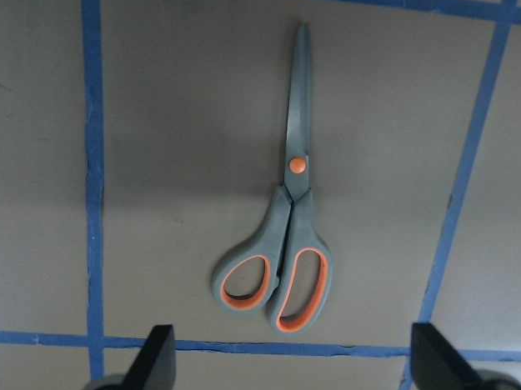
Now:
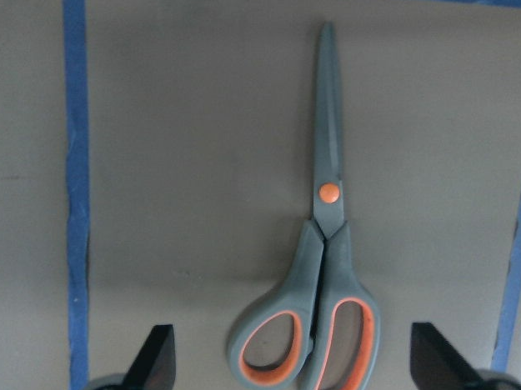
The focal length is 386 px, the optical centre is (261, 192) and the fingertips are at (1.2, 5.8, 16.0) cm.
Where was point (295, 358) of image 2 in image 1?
[264, 291]
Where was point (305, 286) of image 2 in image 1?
[274, 237]
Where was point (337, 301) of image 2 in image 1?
[299, 250]
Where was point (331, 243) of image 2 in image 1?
[297, 205]
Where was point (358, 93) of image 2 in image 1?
[326, 85]
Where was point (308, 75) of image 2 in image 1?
[284, 67]
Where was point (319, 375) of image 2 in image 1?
[282, 305]
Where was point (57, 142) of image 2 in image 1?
[77, 112]
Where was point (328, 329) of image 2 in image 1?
[291, 271]
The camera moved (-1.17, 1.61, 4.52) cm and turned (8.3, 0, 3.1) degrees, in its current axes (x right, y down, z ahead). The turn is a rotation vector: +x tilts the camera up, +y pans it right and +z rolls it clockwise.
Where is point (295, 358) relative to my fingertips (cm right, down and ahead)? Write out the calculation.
In image 1: (264, 291)
Lens distortion: small
Corrected for the turn = (264, 291) rotated by (-8.3, 0, -3.1) degrees = (271, 353)
Disparity in x = 271 - 295 = -24 px
Pixels from centre = 271 - 261 = 10 px
Depth = (focal length * move right - pixels from centre * move ahead) / disparity = (386 * (-1.17) - 10 * 4.52) / (-24) = (-451.62 - 45.2) / (-24) = -496.82 / (-24) = 20.7 cm
Right of the camera = (x - centre x) * depth / focal length = (295 - 261) * 20.7 / 386 = 1.8 cm
Down from the camera = (y - centre y) * depth / focal length = (358 - 192) * 20.7 / 386 = 8.9 cm
Offset = (right, down, depth) - fingertips = (1.8, 8.9, 20.7) - (1.2, 5.8, 16.0) = (0.6, 3.1, 4.7) cm
Between the fingers? no
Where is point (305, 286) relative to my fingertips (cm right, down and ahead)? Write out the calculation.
In image 1: (274, 237)
Lens distortion: small
Corrected for the turn = (274, 237) rotated by (-8.3, 0, -3.1) degrees = (278, 294)
Disparity in x = 278 - 305 = -27 px
Pixels from centre = 278 - 261 = 17 px
Depth = (focal length * move right - pixels from centre * move ahead) / disparity = (386 * (-1.17) - 17 * 4.52) / (-27) = (-451.62 - 76.84) / (-27) = -528.46 / (-27) = 19.6 cm
Right of the camera = (x - centre x) * depth / focal length = (305 - 261) * 19.6 / 386 = 2.2 cm
Down from the camera = (y - centre y) * depth / focal length = (286 - 192) * 19.6 / 386 = 4.8 cm
Offset = (right, down, depth) - fingertips = (2.2, 4.8, 19.6) - (1.2, 5.8, 16.0) = (1.0, -1.0, 3.6) cm
Between the fingers? no
